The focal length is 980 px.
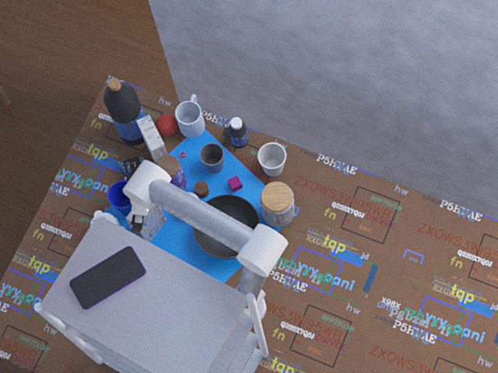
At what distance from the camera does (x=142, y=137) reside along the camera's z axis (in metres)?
2.762

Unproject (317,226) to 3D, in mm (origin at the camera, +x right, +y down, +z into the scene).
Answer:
(185, 109, 2676)

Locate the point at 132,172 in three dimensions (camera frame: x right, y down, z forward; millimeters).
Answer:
(-323, -38, 2726)

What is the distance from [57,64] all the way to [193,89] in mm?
658

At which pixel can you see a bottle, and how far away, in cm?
[124, 110], 257.9 cm

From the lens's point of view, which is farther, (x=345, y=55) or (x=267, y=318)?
(x=345, y=55)

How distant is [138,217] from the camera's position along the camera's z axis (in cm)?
225.0

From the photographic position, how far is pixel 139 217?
2.251 metres

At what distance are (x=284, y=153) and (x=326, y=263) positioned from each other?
318mm

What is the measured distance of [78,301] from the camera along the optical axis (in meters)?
2.005

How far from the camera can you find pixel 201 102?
11.732ft

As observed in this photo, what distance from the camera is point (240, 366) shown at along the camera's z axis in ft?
7.688

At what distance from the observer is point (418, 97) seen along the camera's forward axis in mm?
2833

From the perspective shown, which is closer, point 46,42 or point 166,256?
point 166,256

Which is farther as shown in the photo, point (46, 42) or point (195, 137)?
point (46, 42)

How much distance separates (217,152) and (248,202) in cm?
18.5

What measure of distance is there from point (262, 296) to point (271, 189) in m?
0.283

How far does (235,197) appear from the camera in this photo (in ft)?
8.696

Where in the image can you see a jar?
(277,204)
